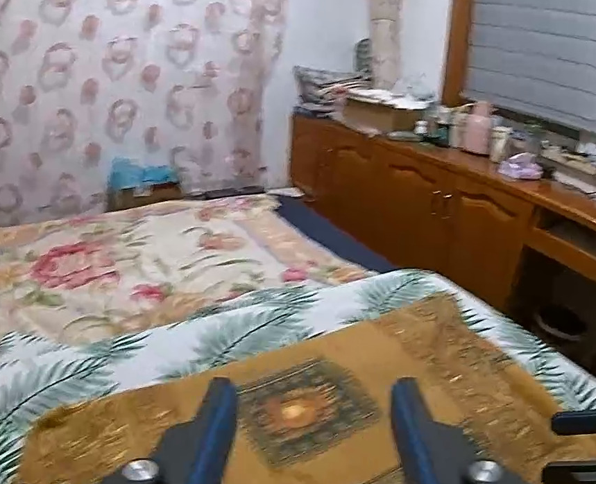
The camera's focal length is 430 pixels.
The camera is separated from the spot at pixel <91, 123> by 1.84 metres.
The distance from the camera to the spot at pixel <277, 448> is 0.28 metres.
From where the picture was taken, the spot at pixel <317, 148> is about 2.34 metres away.
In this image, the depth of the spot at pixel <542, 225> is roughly 1.38 metres.
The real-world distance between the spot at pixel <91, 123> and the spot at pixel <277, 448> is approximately 1.97 metres.
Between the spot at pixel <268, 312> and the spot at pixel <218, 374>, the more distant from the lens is the spot at pixel <268, 312>.
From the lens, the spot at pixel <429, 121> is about 2.04 metres away.
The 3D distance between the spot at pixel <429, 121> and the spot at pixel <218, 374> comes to 1.98 metres.
